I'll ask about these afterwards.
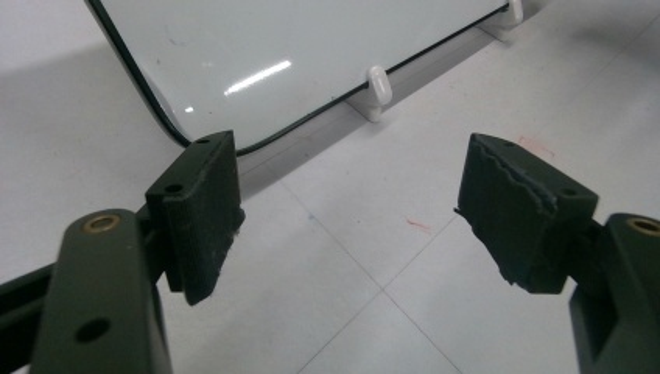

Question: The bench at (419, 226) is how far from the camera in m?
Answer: Approximately 0.181 m.

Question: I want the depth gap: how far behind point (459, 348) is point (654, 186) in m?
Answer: Approximately 0.075 m.

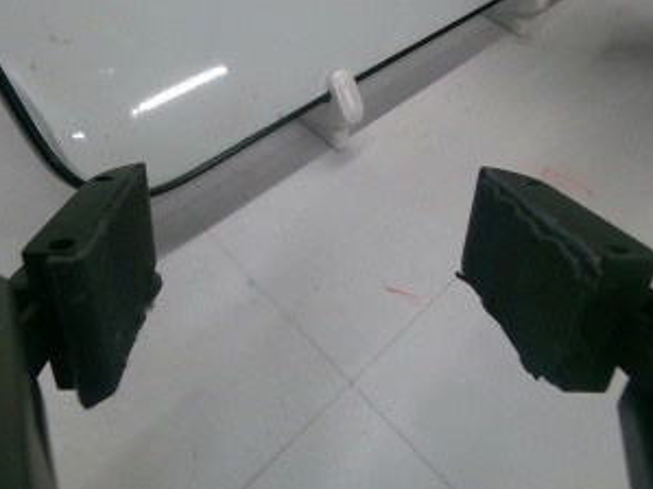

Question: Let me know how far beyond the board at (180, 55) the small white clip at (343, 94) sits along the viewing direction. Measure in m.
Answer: Approximately 0.046 m.

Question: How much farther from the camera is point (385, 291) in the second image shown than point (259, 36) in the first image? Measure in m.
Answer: 0.031 m.

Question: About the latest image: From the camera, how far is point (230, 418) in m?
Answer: Approximately 0.146 m.

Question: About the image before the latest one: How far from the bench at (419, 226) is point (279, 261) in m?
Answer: Approximately 0.076 m.

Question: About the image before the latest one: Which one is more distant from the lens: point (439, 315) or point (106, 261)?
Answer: Point (439, 315).

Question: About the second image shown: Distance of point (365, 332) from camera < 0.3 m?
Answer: Yes.

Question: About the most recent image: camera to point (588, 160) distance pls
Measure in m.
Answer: Approximately 0.254 m.

